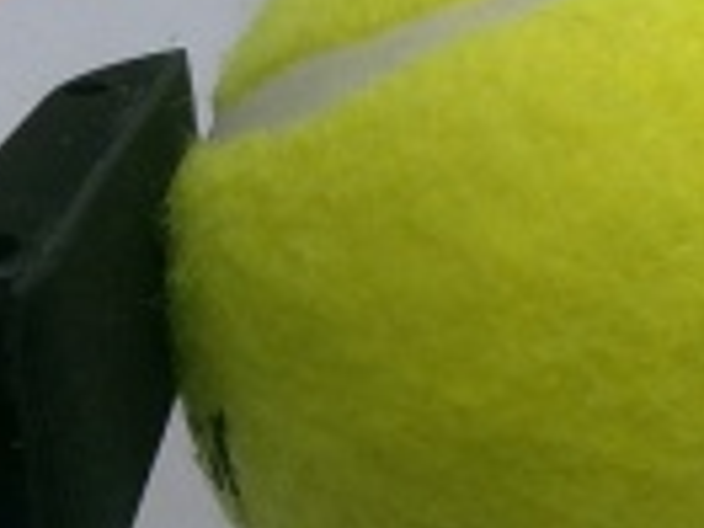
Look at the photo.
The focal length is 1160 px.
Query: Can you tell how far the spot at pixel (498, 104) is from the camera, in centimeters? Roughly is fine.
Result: 8 cm
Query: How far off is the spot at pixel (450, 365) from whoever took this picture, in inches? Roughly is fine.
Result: 3 in
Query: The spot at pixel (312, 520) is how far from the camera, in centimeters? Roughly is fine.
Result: 9 cm
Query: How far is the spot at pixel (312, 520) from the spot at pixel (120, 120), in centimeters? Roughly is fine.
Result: 4 cm
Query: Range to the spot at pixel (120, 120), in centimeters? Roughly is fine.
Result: 10 cm
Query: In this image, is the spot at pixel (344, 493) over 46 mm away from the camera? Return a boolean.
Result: True
